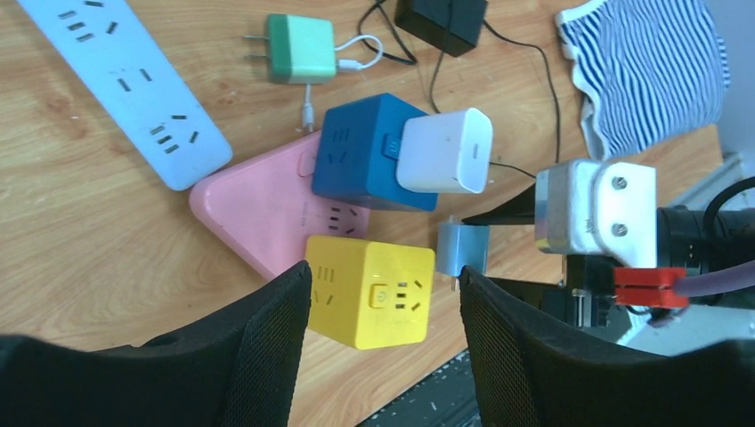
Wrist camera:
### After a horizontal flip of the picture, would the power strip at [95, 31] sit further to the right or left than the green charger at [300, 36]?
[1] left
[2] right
[2]

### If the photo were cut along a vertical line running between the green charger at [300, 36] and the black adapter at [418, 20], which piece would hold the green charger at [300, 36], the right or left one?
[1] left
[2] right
[1]

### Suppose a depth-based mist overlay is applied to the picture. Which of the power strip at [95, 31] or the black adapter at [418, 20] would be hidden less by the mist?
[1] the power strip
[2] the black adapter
[1]

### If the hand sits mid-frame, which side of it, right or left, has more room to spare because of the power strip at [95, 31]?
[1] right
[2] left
[1]

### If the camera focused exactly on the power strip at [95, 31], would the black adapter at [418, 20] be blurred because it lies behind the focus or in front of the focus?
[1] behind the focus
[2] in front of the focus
[1]

